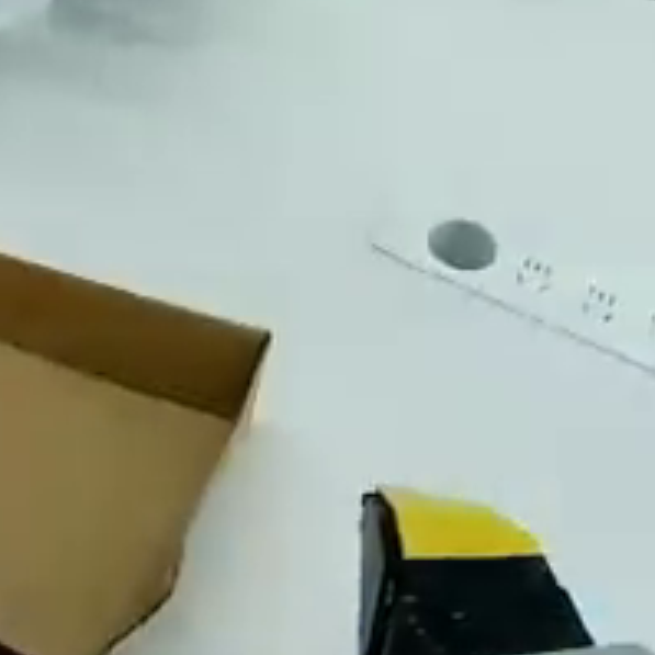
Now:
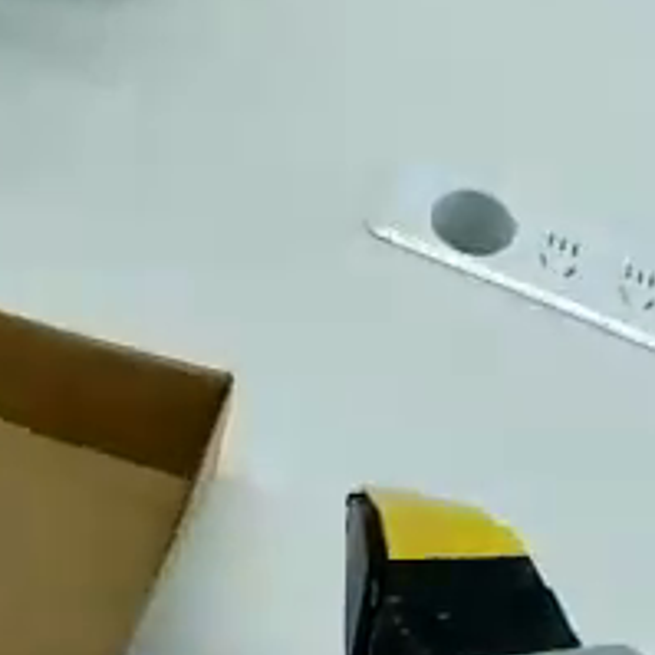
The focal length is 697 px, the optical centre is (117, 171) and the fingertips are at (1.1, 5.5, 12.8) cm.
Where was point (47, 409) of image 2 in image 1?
[109, 359]
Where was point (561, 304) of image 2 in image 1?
[532, 313]
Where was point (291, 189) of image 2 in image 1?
[307, 209]
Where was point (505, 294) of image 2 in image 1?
[485, 301]
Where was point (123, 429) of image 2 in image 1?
[175, 377]
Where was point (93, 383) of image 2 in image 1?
[151, 337]
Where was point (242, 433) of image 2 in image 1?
[272, 387]
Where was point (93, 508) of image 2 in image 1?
[142, 445]
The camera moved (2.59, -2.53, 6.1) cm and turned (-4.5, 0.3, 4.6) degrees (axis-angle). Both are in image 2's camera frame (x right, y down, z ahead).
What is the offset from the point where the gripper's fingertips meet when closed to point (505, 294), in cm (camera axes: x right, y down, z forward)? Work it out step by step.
Same point in image 1: (485, 301)
Lens distortion: noticeable, but triangulation still works here
With the camera's turn undone = (485, 301) rotated by (4.5, -0.3, -4.6) degrees = (484, 216)
Parallax in y = 216 - 294 = -78 px
Pixels from centre = 216 - 171 = 45 px
Depth = (focal length * move down - pixels from centre * move ahead) / parallax = (697 * (-2.53) - 45 * 6.1) / (-78) = (-1763.41 - 274.5) / (-78) = -2037.91 / (-78) = 26.1 cm
Right of the camera: about 16.5 cm
Down from the camera: about 5.2 cm
From the fingertips = (right, down, depth) - fingertips = (16.5, 5.2, 26.1) - (1.1, 5.5, 12.8) = (15.4, -0.3, 13.3) cm
Is that point where the fingertips would close? no
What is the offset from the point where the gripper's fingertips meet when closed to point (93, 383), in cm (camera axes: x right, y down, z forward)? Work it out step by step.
Same point in image 1: (151, 337)
Lens distortion: small
With the camera's turn undone = (151, 337) rotated by (4.5, -0.3, -4.6) degrees = (158, 277)
Parallax in y = 277 - 383 = -106 px
Pixels from centre = 277 - 171 = 106 px
Depth = (focal length * move down - pixels from centre * move ahead) / parallax = (697 * (-2.53) - 106 * 6.1) / (-106) = (-1763.41 - 646.6) / (-106) = -2410.01 / (-106) = 22.7 cm
Right of the camera: about -0.8 cm
Down from the camera: about 7.1 cm
From the fingertips = (right, down, depth) - fingertips = (-0.8, 7.1, 22.7) - (1.1, 5.5, 12.8) = (-1.9, 1.6, 9.9) cm
Is that point where the fingertips would close? no
